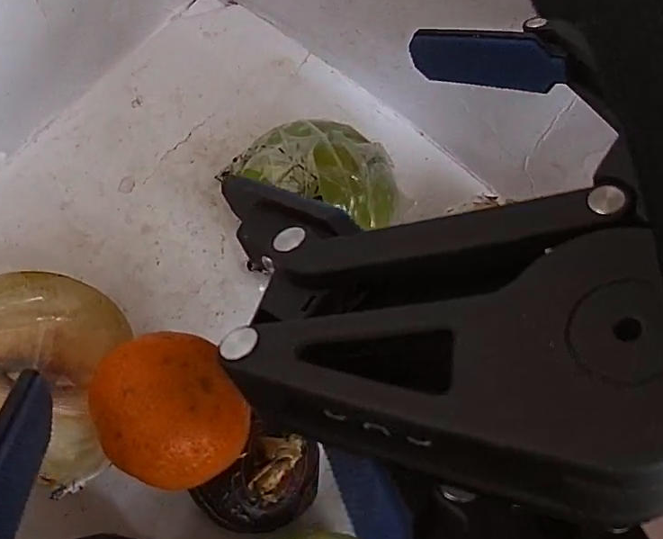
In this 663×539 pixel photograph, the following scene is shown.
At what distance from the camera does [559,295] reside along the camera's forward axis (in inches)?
3.01

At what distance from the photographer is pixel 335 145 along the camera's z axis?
174 mm

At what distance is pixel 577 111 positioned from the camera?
0.190m

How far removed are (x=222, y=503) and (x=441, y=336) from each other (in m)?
0.093

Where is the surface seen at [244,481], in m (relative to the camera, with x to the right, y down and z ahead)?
(-0.022, 0.059, 0.145)

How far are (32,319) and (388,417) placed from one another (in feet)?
0.345

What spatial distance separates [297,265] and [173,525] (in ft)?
0.330

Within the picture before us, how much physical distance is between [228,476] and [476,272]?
0.297ft

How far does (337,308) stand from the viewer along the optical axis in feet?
0.352

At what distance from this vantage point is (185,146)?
199mm

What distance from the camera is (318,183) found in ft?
0.554

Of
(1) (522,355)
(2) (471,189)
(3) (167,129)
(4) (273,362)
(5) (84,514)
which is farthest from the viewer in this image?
(2) (471,189)

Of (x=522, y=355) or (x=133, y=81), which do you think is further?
(x=133, y=81)

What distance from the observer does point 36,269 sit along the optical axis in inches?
6.53

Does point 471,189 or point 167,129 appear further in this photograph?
point 471,189

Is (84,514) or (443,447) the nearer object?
(443,447)

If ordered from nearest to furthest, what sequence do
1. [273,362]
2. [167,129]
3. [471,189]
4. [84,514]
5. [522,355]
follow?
[522,355] → [273,362] → [84,514] → [167,129] → [471,189]

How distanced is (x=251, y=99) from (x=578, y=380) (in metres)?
0.182

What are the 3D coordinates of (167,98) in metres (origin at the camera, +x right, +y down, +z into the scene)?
(-0.062, -0.067, 0.203)

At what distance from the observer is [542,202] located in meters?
0.094

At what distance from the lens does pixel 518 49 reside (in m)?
0.149

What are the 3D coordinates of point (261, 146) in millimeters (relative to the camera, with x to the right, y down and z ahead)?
(-22, -41, 179)

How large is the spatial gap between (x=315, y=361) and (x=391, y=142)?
0.503 feet
